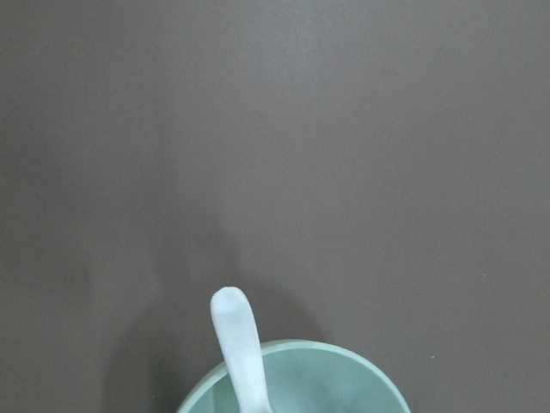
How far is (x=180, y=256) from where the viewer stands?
23.3cm

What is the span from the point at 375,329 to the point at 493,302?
9.6cm

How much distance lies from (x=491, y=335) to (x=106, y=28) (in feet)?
1.063

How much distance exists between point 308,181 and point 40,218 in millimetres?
156

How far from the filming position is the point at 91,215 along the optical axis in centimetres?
22.2

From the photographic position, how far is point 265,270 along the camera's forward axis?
0.807ft

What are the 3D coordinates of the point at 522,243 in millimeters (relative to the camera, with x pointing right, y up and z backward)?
(185, -26, -299)

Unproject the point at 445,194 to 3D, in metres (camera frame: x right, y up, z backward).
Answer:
(0.120, 0.011, -0.283)

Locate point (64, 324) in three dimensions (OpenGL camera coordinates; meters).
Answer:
(-0.114, -0.063, -0.216)

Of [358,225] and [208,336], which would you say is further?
[358,225]

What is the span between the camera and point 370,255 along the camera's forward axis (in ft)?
0.870

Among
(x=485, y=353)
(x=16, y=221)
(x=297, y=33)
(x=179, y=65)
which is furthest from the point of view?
(x=485, y=353)

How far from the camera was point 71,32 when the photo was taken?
225mm

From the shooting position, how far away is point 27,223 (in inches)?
8.42

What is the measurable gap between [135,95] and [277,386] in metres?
0.190

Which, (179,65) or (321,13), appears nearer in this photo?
(179,65)

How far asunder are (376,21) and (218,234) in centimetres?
18.2

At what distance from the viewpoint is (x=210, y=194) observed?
0.240 m

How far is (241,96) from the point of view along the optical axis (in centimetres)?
24.8

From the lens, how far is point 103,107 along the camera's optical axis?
227mm

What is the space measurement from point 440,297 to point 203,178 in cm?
18.0

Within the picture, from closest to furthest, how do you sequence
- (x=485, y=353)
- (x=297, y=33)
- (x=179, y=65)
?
(x=179, y=65)
(x=297, y=33)
(x=485, y=353)

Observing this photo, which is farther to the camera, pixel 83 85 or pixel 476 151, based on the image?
pixel 476 151
